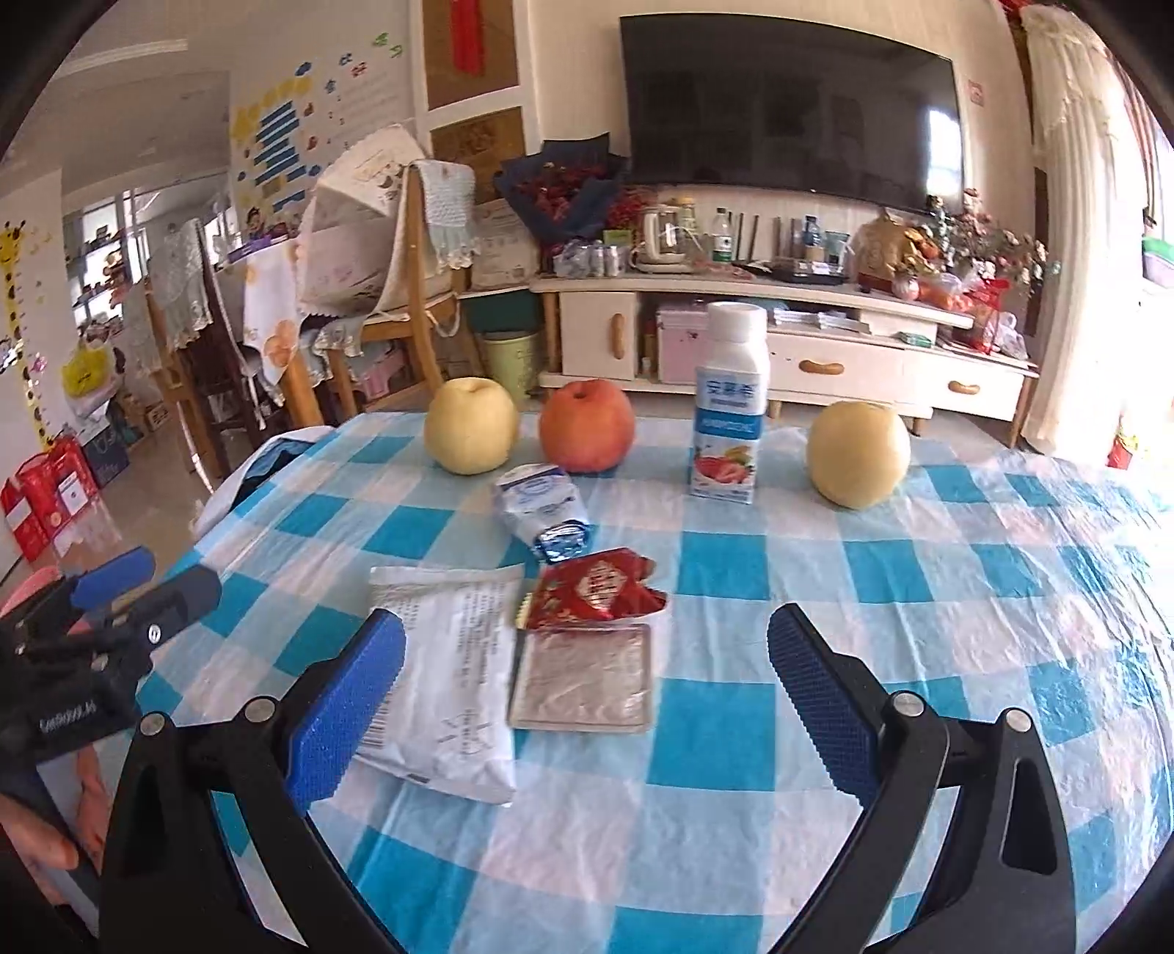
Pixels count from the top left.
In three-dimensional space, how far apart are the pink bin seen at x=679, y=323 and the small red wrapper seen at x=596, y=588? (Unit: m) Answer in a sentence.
The estimated distance from the small red wrapper seen at x=596, y=588 to the pink bin seen at x=679, y=323 is 1.199 m.
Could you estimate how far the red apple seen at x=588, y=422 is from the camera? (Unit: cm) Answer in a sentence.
Relative to the camera, the red apple seen at x=588, y=422 sits at a depth of 33.3 cm.
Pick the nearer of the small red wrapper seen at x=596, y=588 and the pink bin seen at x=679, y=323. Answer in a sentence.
Depth-wise, of the small red wrapper seen at x=596, y=588 and the pink bin seen at x=679, y=323, the nearer is the small red wrapper.
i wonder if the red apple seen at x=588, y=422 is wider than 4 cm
yes
